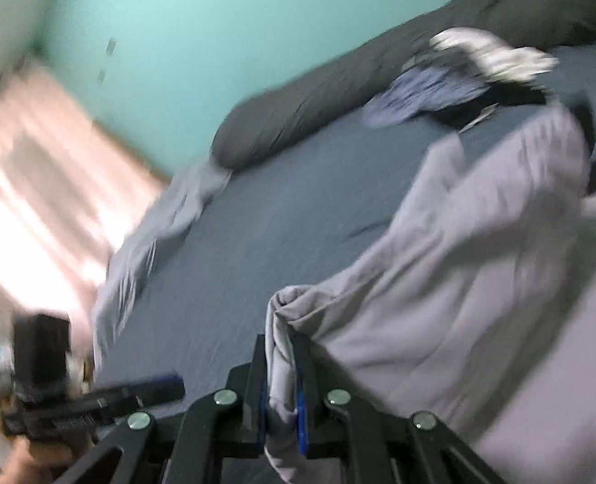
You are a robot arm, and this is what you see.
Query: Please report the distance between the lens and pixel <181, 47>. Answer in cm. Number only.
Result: 107.9
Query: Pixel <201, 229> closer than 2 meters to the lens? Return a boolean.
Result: true
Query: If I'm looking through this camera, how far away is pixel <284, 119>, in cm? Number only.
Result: 93.8
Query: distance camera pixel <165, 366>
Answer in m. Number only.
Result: 0.489
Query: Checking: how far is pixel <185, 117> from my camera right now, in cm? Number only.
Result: 142.2
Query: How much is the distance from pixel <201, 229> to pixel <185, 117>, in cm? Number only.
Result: 85.4
